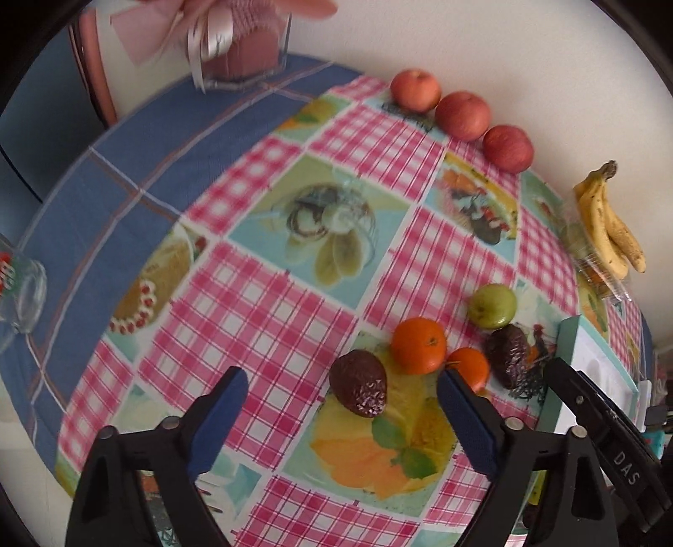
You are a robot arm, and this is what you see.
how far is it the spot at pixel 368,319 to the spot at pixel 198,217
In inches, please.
6.4
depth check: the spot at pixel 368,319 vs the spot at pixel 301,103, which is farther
spot at pixel 301,103
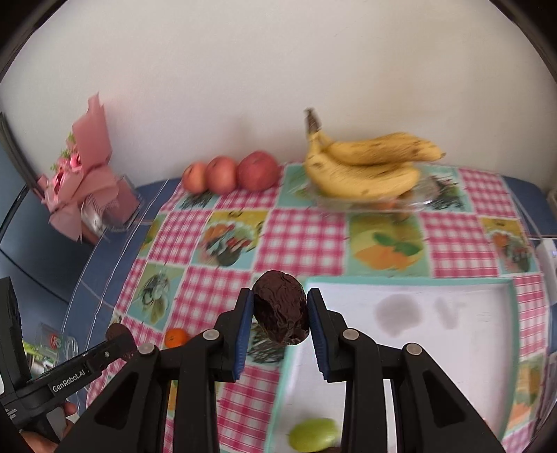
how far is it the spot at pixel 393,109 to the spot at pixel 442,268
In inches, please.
10.7
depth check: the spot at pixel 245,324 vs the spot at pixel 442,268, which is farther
spot at pixel 442,268
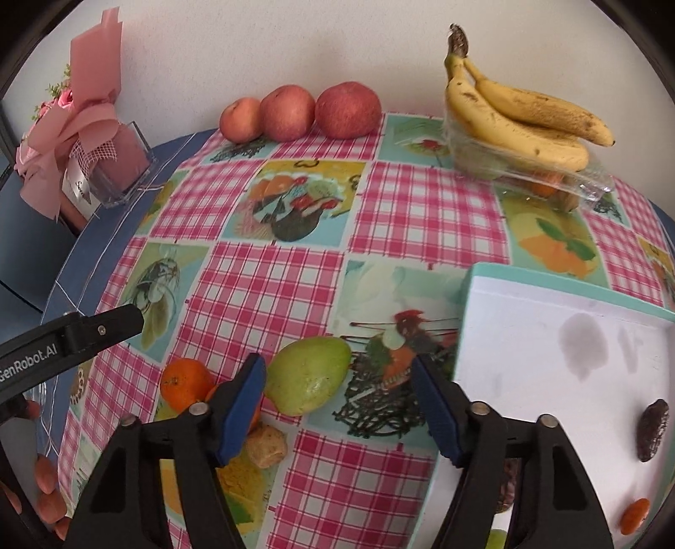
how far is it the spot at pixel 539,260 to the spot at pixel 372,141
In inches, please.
8.6
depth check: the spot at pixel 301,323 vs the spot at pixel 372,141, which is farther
spot at pixel 372,141
